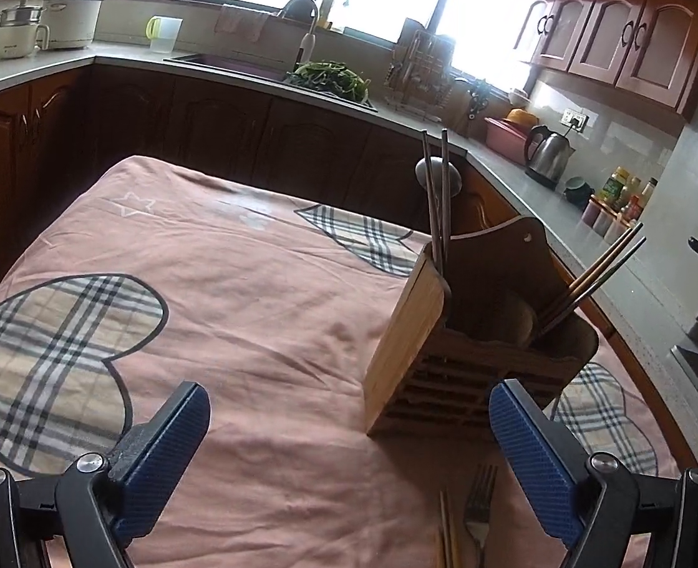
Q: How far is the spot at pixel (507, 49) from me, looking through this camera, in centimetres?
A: Depth: 156.6 centimetres.
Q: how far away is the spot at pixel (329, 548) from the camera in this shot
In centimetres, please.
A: Around 19.7 centimetres.
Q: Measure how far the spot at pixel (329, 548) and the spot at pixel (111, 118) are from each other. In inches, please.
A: I get 57.3 inches.
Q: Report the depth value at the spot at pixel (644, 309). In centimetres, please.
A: About 63.1 centimetres.
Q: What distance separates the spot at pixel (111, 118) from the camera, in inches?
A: The spot at pixel (111, 118) sits about 43.6 inches away.
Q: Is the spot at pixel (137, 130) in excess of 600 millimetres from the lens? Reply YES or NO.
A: YES
